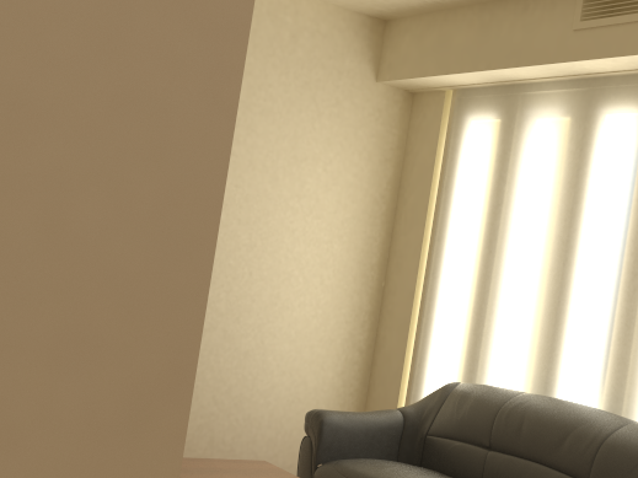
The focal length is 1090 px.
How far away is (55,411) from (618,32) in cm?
504

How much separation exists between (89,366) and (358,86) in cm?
644

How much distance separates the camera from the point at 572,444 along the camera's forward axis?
4.92 m

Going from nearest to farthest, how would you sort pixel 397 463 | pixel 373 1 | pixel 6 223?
pixel 6 223 < pixel 397 463 < pixel 373 1

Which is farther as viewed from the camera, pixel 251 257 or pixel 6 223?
pixel 251 257

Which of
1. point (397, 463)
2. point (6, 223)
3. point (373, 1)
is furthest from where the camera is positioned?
point (373, 1)

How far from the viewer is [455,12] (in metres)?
6.36

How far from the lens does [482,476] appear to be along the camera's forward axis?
17.5 ft

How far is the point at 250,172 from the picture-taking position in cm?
656

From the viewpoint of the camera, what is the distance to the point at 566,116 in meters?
5.85

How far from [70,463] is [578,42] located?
5.21 m

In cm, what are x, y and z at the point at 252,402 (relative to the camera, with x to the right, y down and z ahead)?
(-40, 100, 666)

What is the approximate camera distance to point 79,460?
1.86 ft

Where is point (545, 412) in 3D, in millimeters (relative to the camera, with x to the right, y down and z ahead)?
(1081, 828, 5179)

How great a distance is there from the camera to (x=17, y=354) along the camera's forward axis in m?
0.55

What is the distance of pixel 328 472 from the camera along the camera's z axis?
544cm

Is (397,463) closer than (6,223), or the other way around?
(6,223)

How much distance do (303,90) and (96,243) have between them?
6.21 metres

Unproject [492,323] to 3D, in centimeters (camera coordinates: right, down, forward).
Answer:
(98, 48, 612)

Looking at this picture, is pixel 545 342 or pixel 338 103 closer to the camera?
pixel 545 342

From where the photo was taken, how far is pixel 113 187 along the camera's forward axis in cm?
57

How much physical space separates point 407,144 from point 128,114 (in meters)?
6.60

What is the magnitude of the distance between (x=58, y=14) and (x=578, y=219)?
210 inches
